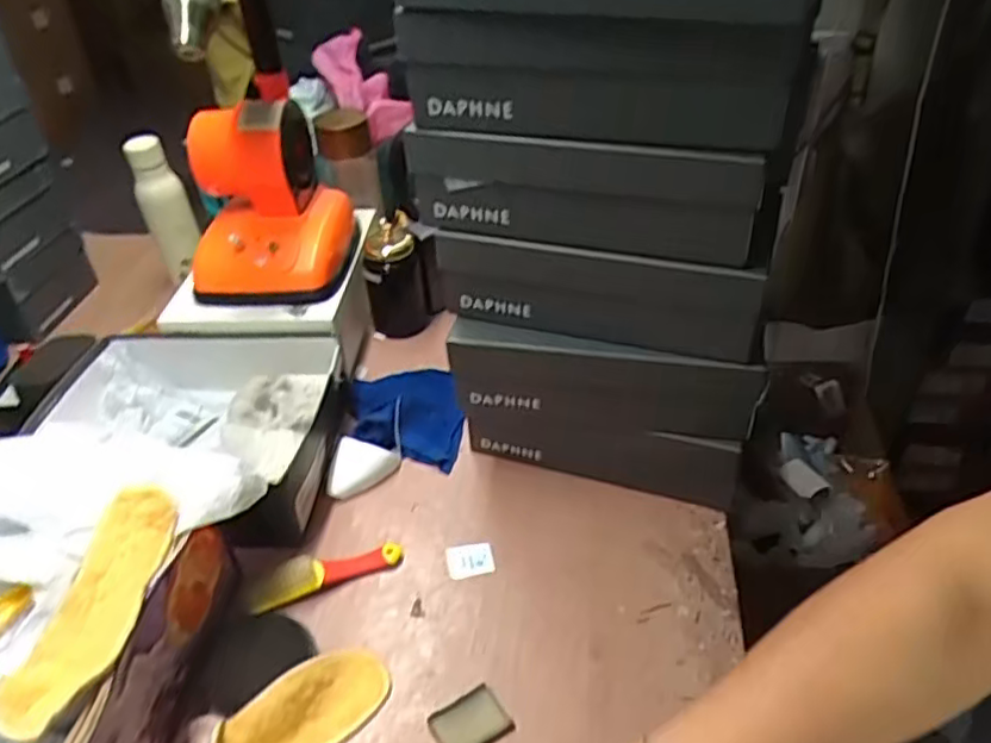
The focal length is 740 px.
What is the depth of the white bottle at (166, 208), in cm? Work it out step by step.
Edges: (132, 136), (187, 275)
Real span ~ 21.7 cm
Apparent span = sqrt((187 - 132)**2 + (275 - 136)**2) = 149 px
Distance from the camera = focal length * real span / apparent span = 740 * 21.7 / 149 = 107.8 cm
